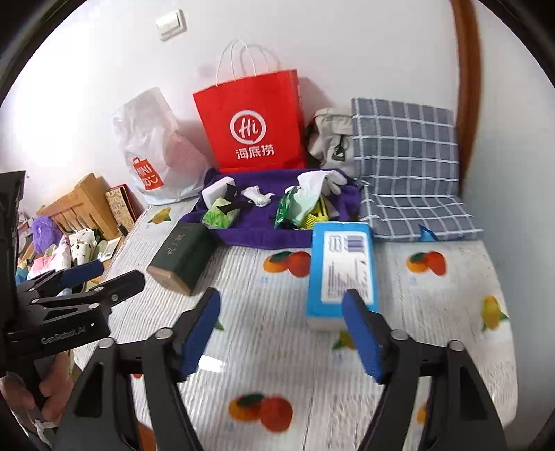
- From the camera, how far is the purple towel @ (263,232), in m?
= 0.369
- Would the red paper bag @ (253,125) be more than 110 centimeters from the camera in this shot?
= nope
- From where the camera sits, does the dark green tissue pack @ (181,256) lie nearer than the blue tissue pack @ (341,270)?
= nope
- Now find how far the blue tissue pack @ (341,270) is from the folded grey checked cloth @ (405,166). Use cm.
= 29.2
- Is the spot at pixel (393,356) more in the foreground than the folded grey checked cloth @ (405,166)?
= yep
